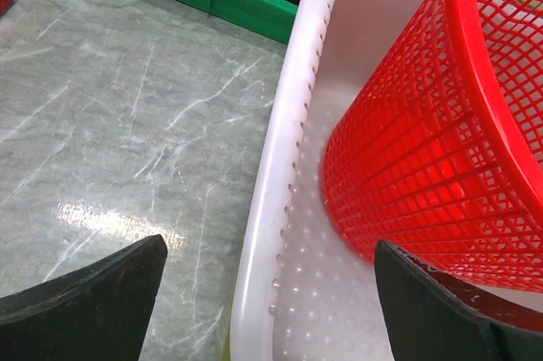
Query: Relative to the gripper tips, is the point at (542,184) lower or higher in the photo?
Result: higher
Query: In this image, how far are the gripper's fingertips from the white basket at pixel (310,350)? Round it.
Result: 21 cm
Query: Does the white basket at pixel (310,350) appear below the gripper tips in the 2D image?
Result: yes
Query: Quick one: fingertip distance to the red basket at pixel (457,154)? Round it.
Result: 9 cm
